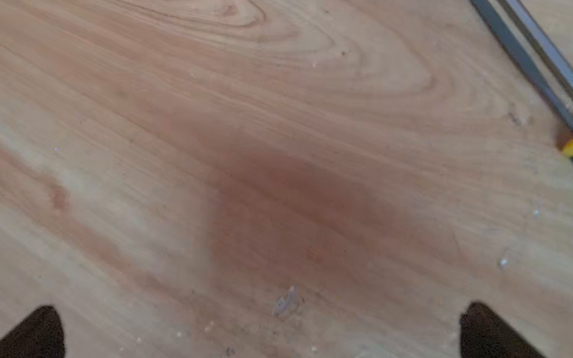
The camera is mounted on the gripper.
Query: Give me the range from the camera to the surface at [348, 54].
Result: About 19 cm.
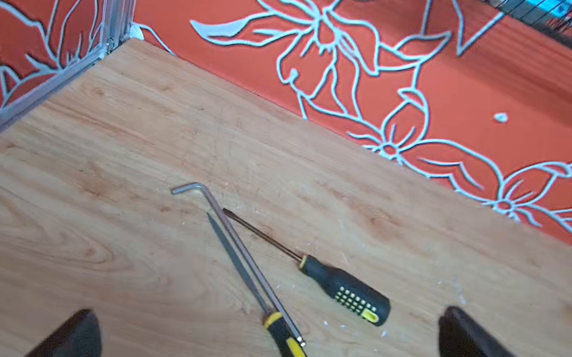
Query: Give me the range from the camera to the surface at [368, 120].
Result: About 60 cm.
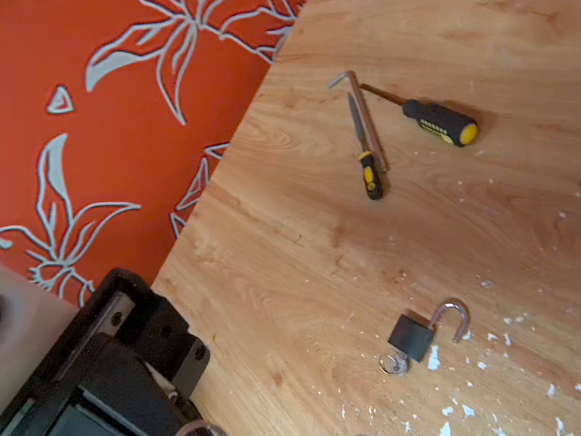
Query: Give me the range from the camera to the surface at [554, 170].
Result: About 35 cm.
